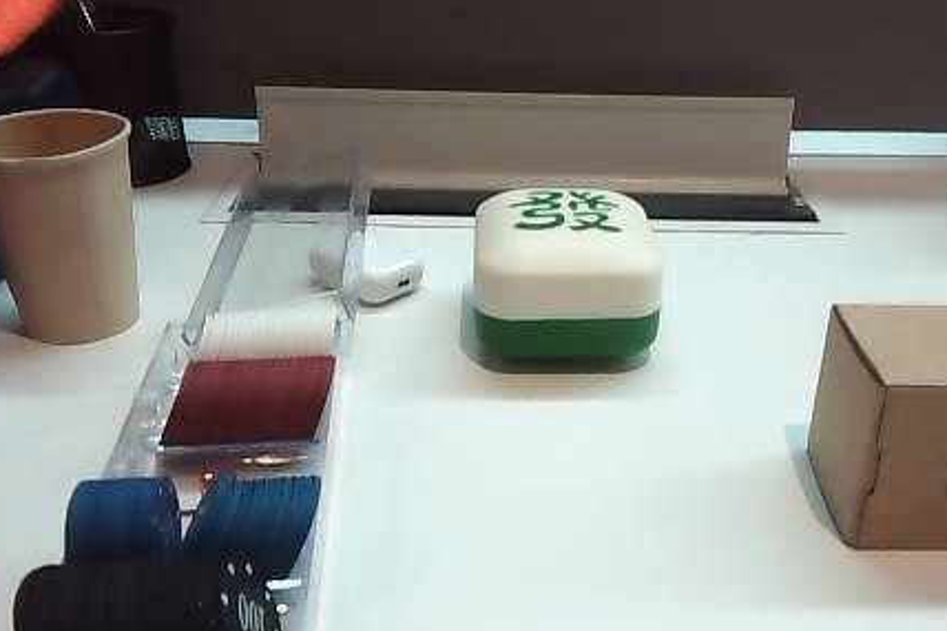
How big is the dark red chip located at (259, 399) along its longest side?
2.2 in
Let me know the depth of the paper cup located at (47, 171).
16.9 in
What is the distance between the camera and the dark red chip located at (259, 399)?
14.9 in
